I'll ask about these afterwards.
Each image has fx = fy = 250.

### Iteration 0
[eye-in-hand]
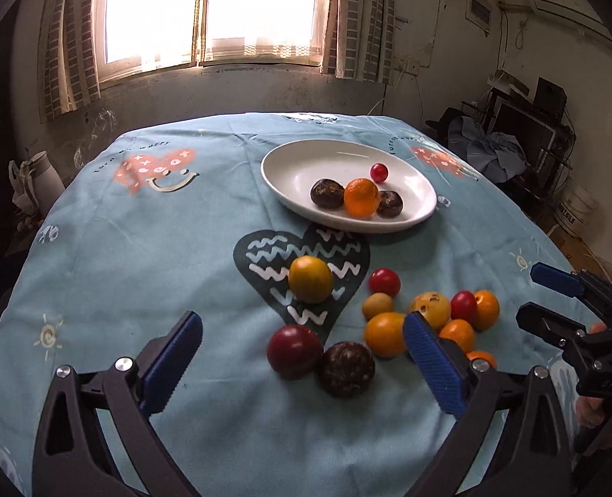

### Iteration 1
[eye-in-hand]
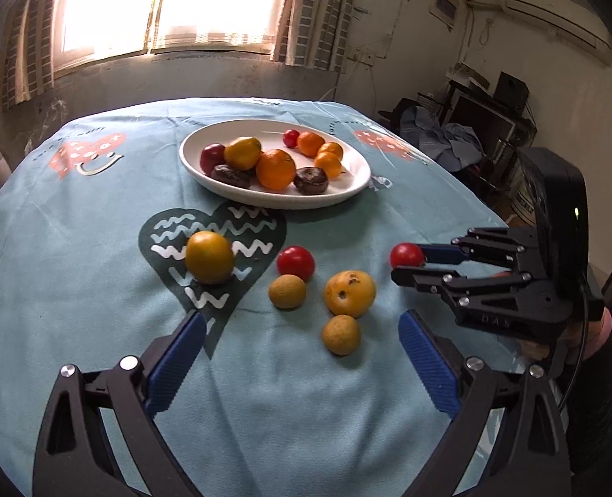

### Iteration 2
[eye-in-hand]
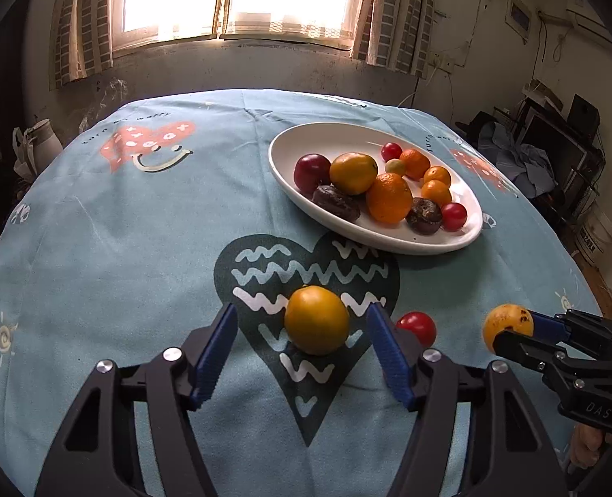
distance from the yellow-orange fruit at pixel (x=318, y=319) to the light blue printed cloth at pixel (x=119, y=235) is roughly 7.0 inches
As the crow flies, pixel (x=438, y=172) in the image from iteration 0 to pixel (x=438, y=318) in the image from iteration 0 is 13.8 inches.
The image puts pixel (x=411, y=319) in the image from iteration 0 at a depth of 4.2 inches.
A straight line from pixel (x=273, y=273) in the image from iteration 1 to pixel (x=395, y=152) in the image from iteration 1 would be 15.1 inches long.
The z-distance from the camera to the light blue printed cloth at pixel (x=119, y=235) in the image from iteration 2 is 6.7 inches.
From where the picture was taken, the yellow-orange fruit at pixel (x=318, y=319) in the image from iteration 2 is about 5.1 inches away.
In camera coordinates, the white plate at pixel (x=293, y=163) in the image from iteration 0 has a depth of 15.0 inches.
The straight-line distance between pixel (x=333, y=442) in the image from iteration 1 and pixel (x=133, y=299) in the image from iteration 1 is 6.6 inches.
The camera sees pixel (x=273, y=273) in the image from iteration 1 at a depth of 8.1 inches.
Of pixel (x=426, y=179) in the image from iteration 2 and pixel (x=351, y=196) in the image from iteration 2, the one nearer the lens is pixel (x=351, y=196) in the image from iteration 2.
